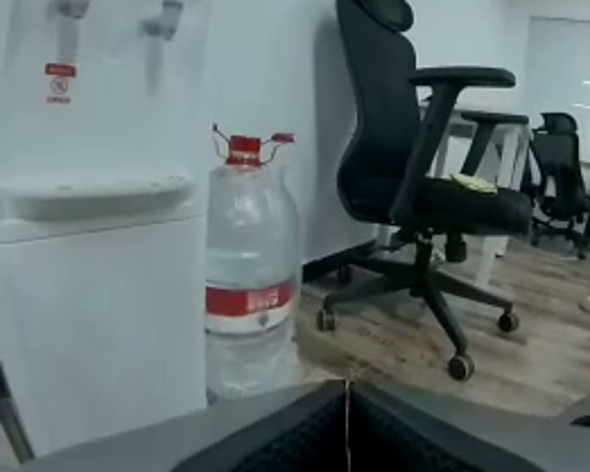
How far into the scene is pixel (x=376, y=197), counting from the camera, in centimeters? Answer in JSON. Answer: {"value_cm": 84.2}
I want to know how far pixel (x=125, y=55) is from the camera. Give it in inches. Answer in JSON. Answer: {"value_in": 13.9}
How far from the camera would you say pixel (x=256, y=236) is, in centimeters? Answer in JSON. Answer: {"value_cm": 59.5}
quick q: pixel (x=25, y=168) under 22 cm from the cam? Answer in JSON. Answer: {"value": false}
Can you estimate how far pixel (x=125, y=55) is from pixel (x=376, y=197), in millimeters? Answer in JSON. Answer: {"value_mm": 646}
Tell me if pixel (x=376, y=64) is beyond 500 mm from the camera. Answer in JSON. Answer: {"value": true}
